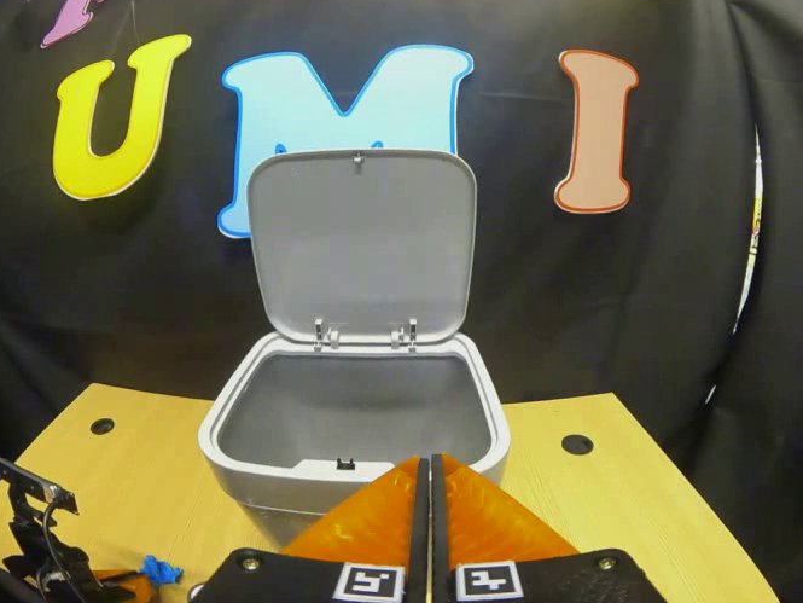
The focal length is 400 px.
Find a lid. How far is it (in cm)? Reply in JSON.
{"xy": [359, 209], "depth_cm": 25.6}
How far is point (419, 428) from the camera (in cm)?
36.5
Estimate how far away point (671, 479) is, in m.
0.41
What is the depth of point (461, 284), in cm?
29.7
